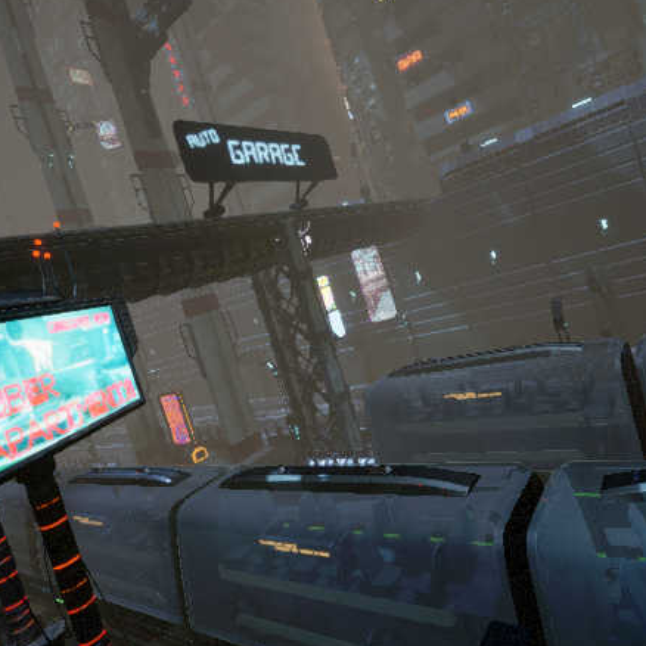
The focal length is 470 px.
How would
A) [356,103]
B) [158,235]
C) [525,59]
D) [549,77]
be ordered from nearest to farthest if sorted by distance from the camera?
[158,235], [549,77], [525,59], [356,103]

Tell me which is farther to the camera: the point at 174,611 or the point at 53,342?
the point at 174,611

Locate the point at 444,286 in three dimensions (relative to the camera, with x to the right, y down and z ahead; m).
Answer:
(8.56, -2.59, 32.04)

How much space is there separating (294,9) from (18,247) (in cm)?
5830

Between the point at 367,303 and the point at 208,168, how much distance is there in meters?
22.2

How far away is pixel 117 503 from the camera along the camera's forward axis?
58.0ft

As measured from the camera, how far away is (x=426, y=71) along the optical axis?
38021 mm

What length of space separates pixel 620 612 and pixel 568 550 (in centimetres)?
93

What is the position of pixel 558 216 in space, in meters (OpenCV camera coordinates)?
(13.75, -6.26, 25.82)

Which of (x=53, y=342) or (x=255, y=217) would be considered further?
(x=255, y=217)

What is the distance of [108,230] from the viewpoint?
565 inches

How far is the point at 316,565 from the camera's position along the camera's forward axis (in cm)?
963

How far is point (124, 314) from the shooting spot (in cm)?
687

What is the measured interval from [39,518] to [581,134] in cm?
2865

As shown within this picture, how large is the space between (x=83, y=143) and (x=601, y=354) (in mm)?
82563

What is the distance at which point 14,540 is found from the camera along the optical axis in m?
21.6

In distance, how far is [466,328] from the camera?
31.3m

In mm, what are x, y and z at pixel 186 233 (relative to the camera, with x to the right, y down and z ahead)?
(-5195, -3536, 18732)

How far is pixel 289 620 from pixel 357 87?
144 ft

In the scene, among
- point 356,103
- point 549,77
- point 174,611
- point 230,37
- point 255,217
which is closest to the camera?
point 174,611

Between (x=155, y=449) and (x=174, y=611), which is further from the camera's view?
(x=155, y=449)

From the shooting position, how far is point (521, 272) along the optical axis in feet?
92.0

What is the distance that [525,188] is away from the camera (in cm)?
2680
